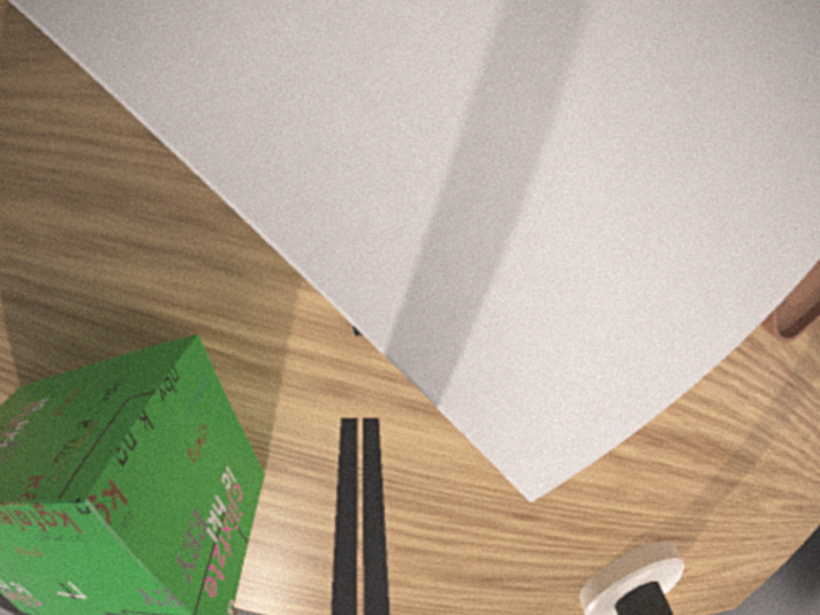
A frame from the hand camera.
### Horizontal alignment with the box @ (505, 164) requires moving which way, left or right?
Right.

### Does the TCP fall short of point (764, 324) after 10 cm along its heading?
No.

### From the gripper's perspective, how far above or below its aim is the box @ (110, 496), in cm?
Down by 0.3 cm.

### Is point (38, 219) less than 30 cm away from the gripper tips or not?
Yes.

